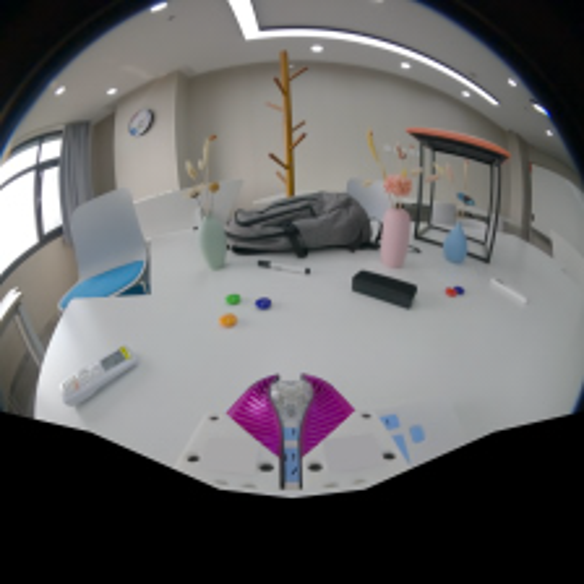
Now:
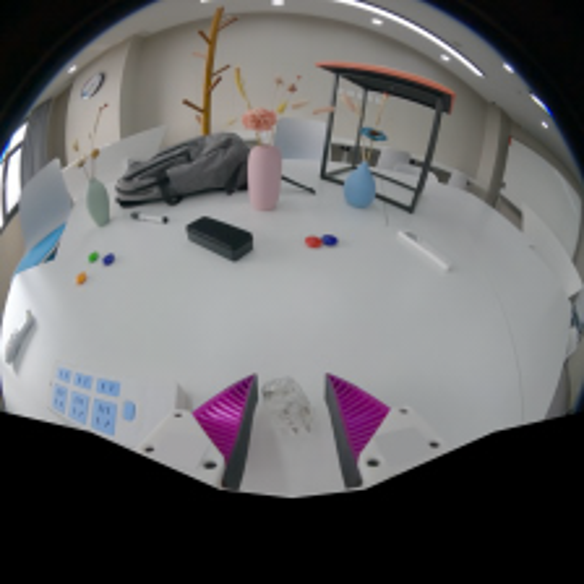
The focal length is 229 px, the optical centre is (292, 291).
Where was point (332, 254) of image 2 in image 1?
[467, 302]
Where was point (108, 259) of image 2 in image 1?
[261, 303]
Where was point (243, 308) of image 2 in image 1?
[438, 343]
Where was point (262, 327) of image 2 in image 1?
[456, 354]
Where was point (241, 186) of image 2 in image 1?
[362, 244]
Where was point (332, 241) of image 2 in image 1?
[460, 291]
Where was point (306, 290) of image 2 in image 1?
[466, 327]
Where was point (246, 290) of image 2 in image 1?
[431, 330]
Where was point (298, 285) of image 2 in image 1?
[459, 324]
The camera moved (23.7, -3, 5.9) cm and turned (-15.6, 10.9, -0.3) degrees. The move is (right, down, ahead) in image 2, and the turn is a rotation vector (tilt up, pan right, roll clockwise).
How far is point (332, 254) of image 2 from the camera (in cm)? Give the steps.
Same point in image 1: (467, 302)
Lens distortion: too large to triangulate
Depth ≈ 40.9 cm
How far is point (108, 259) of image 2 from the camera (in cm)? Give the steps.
Same point in image 1: (261, 303)
Lens distortion: too large to triangulate
Depth ≈ 33.9 cm
